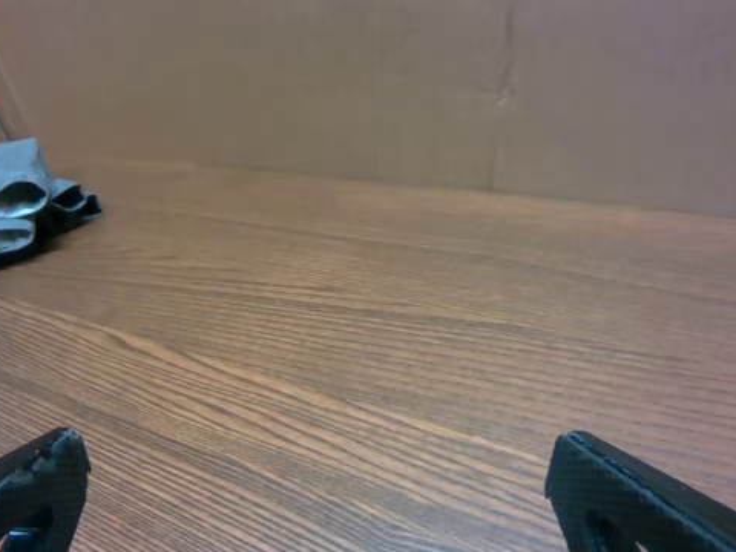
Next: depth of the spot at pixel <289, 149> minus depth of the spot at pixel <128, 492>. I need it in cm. 40.9 cm
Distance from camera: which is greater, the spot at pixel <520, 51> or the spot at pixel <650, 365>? The spot at pixel <520, 51>
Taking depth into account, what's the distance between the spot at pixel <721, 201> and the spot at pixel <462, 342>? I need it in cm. 35.2 cm
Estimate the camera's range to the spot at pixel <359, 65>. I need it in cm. 59.0 cm
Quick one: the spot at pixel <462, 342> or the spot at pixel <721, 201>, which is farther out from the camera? The spot at pixel <721, 201>
